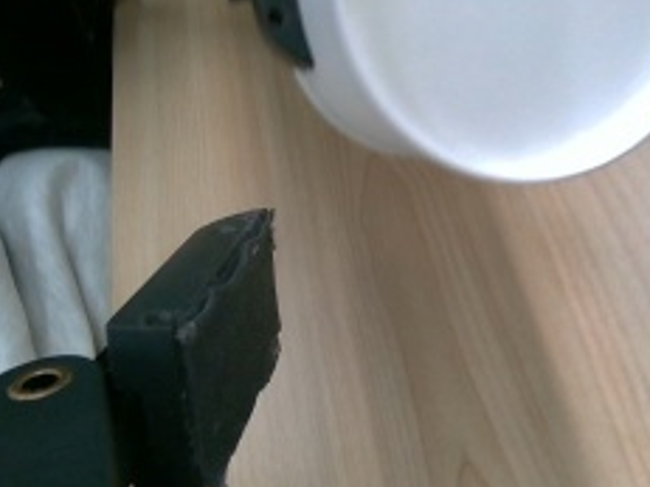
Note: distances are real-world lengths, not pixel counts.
distance from the point at (204,336) to the point at (144,156)?
261mm
Which has the larger depth value, the point at (372,443) or the point at (229,206)?
the point at (229,206)
Estimate the distance from the camera to the point at (1,243).
313mm
Now determine: the point at (144,156) or the point at (507,370), which is farther from the camera?
the point at (144,156)
How far away from the viewer does the point at (204,336) sit?
72mm
For this image, determine the depth of the point at (536,201).
218mm
